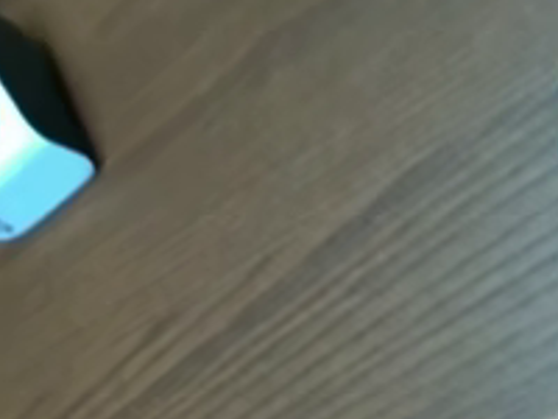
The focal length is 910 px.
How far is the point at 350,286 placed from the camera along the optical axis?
1.388ft

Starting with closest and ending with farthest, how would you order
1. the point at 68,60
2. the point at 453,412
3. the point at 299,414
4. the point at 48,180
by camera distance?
the point at 453,412 < the point at 299,414 < the point at 48,180 < the point at 68,60

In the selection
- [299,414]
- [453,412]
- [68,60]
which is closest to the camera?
[453,412]

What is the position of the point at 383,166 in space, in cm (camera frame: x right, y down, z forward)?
(4.7, -2.0, 42.1)

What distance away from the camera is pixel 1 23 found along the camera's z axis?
0.511 m

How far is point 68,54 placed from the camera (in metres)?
0.535

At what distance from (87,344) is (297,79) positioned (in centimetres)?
19.0

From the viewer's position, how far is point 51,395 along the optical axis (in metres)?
0.513

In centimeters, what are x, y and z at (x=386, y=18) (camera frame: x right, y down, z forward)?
(4.9, -9.0, 42.7)

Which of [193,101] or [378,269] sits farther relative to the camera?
[193,101]

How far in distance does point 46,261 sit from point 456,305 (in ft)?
0.820

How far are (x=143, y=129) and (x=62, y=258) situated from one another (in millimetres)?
91

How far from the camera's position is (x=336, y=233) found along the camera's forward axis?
42.9 centimetres

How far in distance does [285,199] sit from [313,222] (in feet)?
0.064

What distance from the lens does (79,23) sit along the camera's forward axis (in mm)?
532

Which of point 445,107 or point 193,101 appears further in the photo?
point 193,101

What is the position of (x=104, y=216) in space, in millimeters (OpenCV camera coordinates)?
(-99, 4, 506)

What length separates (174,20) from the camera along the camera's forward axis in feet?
1.621

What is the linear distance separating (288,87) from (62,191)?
5.90 inches

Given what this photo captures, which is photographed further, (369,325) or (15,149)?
(15,149)

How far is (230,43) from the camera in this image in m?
0.473

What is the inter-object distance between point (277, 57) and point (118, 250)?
13.9 centimetres

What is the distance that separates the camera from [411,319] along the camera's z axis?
406 mm
